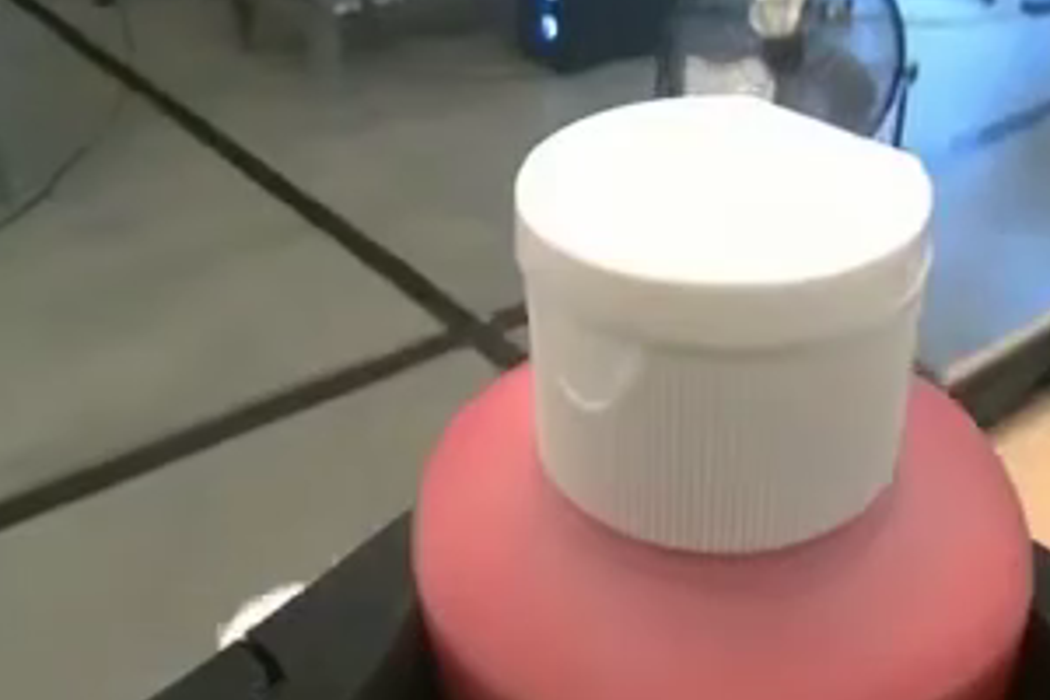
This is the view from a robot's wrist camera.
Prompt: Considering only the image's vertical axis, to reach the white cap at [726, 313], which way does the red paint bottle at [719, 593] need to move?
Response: Up

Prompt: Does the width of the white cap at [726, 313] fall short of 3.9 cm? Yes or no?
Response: Yes

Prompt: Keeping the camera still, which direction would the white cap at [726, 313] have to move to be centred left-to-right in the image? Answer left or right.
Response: Left

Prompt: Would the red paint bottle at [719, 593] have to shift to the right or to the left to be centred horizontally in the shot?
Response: Left

